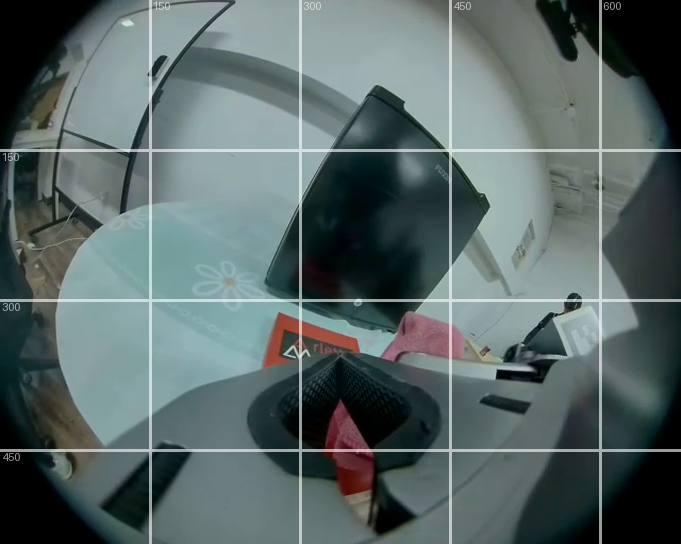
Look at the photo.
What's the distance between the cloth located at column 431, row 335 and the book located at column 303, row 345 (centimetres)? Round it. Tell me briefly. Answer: Around 18cm.
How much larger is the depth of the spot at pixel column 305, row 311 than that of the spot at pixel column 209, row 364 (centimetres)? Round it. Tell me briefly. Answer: by 21cm
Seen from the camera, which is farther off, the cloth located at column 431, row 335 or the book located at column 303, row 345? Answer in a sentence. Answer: The farther one is the book.
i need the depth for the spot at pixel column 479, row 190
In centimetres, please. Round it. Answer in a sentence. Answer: The depth is 83cm.
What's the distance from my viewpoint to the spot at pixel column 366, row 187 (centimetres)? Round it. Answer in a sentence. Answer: It's 26cm away.
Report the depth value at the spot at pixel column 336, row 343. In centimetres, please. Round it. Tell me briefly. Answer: 27cm, roughly.
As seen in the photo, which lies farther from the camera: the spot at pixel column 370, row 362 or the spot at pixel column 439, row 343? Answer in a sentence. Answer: The spot at pixel column 439, row 343 lies farther out.
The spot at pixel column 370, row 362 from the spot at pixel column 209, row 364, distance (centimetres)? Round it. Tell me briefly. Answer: About 20cm, straight-line.
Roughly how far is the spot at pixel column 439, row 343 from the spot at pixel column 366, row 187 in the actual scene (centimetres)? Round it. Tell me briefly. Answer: Just about 26cm.
